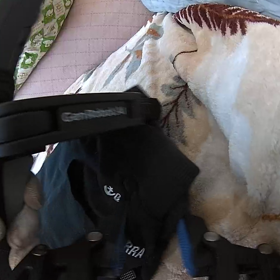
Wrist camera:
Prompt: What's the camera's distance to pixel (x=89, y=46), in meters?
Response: 0.402 meters

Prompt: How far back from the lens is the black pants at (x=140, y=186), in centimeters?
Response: 10.9 centimeters

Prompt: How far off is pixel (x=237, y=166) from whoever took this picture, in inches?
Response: 3.2 inches

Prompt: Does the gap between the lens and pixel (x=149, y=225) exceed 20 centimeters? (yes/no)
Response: no

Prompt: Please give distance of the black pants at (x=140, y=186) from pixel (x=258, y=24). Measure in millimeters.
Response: 120 millimeters

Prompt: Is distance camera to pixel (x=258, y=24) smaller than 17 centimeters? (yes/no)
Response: yes

